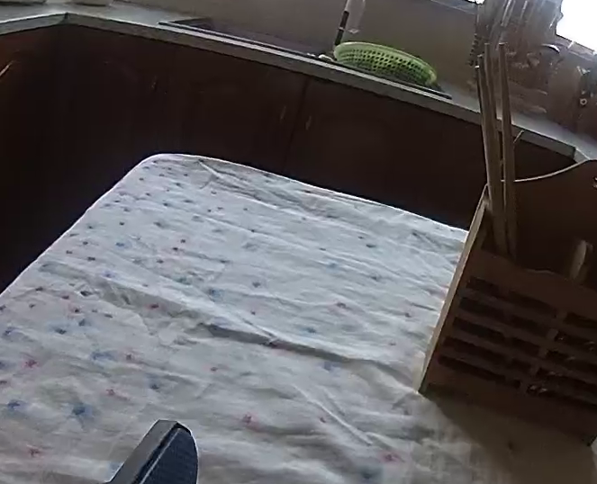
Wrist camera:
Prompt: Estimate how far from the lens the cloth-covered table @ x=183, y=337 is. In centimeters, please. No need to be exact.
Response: 37 cm

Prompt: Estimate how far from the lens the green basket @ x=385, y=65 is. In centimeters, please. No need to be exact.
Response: 140 cm

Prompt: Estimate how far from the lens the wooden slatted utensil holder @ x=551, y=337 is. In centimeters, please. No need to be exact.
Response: 33 cm

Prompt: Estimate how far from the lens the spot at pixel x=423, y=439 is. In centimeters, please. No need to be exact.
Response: 33 cm

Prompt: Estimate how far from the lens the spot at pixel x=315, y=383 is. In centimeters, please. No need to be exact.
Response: 36 cm

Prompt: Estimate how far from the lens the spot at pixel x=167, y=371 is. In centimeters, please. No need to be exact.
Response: 33 cm

